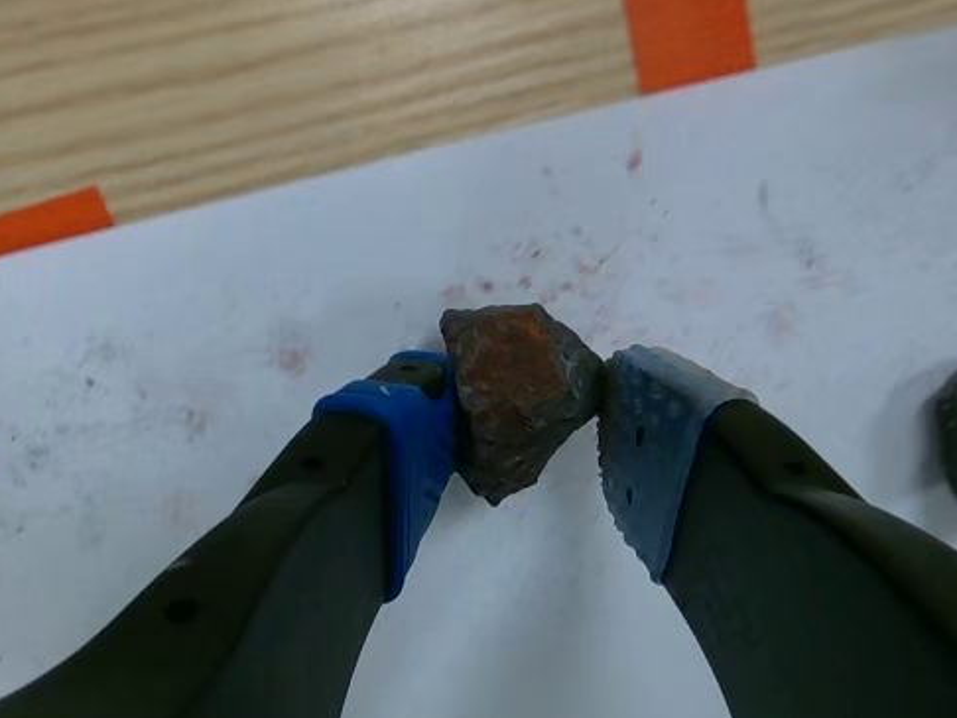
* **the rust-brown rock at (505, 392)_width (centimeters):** 2.5
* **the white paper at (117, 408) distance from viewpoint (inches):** 4.6
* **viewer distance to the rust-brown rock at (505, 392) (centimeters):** 12.4
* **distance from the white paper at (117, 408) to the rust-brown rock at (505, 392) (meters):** 0.060
